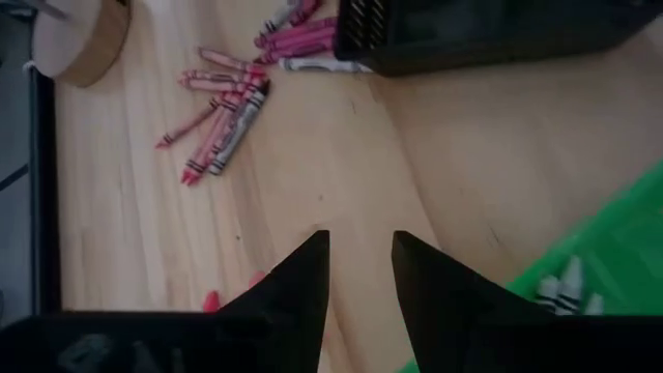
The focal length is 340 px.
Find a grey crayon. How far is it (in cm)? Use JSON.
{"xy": [254, 105], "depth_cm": 27.8}
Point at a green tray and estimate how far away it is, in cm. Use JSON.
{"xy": [615, 241], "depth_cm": 16.3}
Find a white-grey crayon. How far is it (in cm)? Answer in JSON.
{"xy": [567, 302], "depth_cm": 16.2}
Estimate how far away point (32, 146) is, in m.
0.400
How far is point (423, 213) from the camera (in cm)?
20.8
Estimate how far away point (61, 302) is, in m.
0.352
